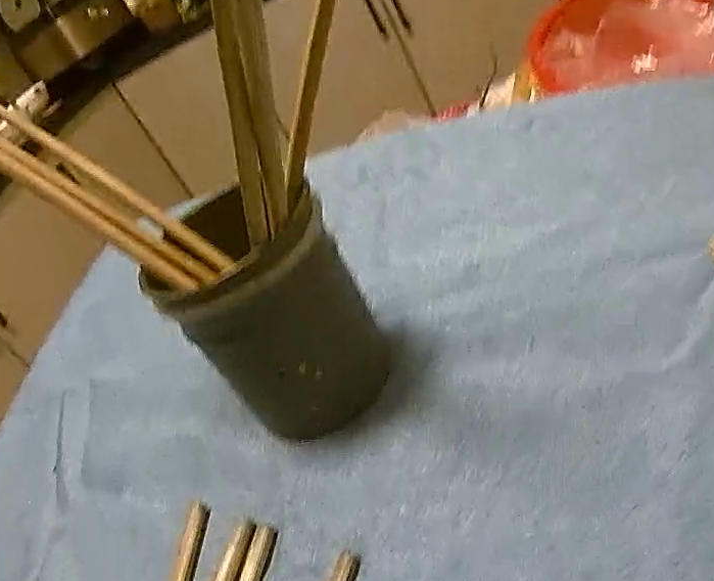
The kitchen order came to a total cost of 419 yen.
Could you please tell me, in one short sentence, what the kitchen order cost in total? The kitchen order cost 419 yen in total.
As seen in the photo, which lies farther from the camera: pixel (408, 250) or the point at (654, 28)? point at (654, 28)
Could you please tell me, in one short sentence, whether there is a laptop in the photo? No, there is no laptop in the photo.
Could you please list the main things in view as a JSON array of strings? ["dark grey cup", "thin wooden sticks", "blue cloth", "cabinets", "red container"]
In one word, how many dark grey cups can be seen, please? One
